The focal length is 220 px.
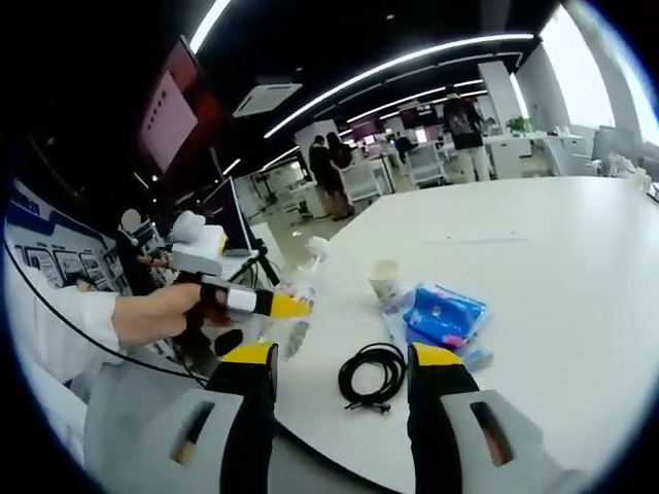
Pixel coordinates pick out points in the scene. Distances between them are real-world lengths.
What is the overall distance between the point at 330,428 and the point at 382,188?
3355mm

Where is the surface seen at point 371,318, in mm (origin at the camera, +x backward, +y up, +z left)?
(-431, -139, -65)

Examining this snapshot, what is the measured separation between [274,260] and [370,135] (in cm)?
259.8

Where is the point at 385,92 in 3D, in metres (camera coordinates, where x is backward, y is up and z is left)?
(-4.604, 4.275, -1.234)

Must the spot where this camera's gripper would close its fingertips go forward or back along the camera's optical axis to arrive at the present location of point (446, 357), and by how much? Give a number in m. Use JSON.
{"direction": "back", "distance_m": 0.043}

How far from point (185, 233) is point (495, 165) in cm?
326.7

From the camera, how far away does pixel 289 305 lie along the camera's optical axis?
24.1 centimetres

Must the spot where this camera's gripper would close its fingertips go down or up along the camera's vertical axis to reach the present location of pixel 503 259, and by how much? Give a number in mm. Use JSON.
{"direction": "up", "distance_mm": 35}

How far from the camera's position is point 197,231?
218 millimetres

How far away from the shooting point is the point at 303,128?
17.319ft

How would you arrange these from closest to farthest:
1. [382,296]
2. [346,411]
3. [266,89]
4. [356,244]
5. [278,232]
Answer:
[346,411], [382,296], [356,244], [266,89], [278,232]

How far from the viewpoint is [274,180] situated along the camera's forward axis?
5.362 metres

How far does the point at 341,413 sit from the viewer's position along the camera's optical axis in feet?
0.847

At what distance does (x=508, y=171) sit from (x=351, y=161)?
238.2 cm

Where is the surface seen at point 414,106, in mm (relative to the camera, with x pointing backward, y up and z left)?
(-2725, 2279, -1177)

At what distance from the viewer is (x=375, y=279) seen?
15.86 inches

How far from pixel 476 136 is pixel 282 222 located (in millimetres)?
4663

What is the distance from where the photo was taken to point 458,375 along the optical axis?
6.7cm

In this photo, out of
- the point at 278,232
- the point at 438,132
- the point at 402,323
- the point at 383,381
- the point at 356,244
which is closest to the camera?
the point at 383,381

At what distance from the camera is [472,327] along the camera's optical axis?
0.885ft

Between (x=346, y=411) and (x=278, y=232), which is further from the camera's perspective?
(x=278, y=232)

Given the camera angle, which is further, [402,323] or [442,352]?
[402,323]

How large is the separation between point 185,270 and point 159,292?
0.150 ft

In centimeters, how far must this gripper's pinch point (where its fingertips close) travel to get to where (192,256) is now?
20.4

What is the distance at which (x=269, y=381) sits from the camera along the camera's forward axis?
7.7cm

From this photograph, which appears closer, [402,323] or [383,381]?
[383,381]

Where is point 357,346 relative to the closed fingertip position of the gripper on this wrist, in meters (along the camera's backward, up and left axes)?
(-0.248, -0.121, -0.022)
